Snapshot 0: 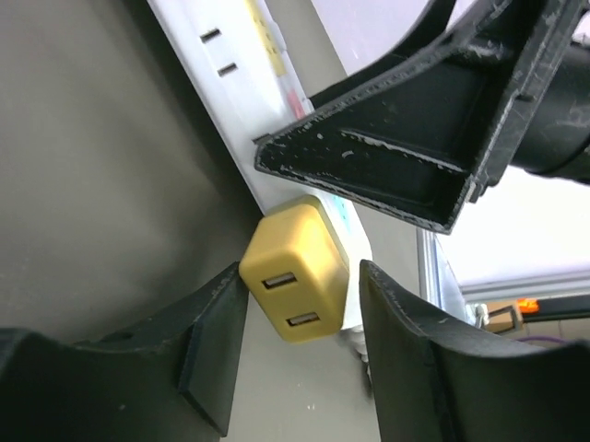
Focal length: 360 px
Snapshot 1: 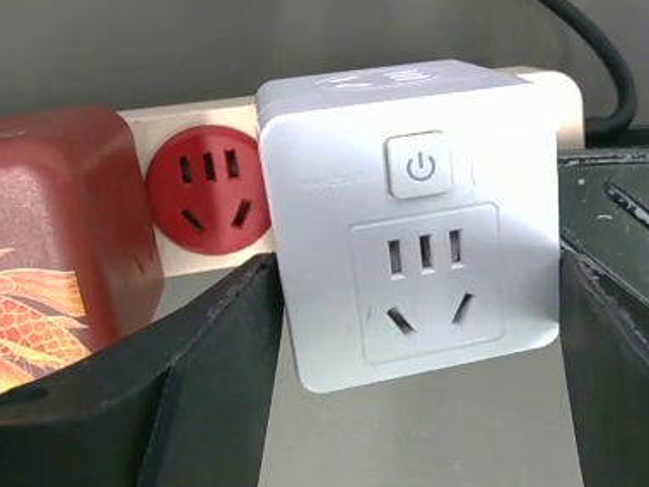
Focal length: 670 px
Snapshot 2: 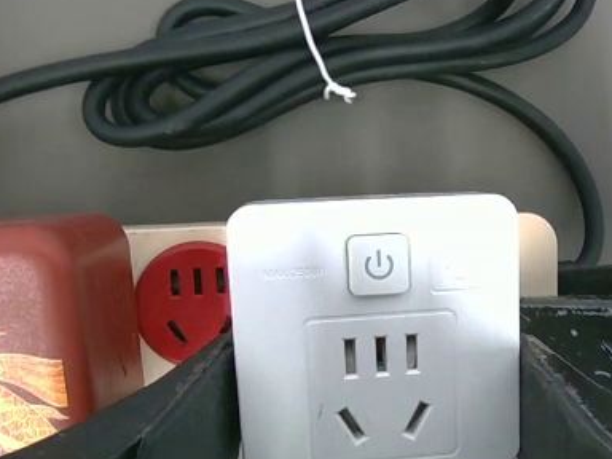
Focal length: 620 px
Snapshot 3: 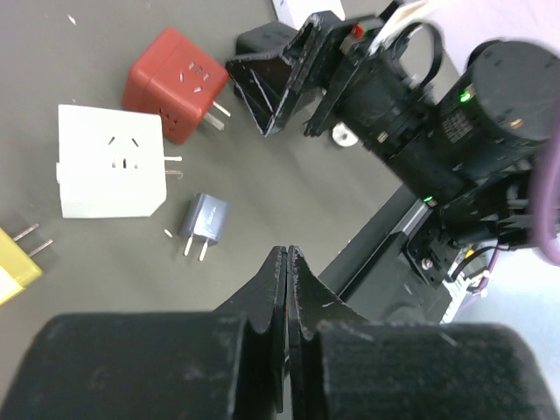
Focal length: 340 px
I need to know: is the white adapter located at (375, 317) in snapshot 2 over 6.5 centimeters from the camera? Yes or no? yes
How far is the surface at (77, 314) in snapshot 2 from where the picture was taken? 13.3 centimeters
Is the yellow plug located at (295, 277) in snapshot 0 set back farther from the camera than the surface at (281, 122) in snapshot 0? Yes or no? no
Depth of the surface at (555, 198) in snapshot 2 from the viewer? 22.8 centimeters
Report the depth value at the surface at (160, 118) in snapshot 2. 20.0 centimeters
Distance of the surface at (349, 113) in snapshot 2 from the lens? 22.6 centimeters
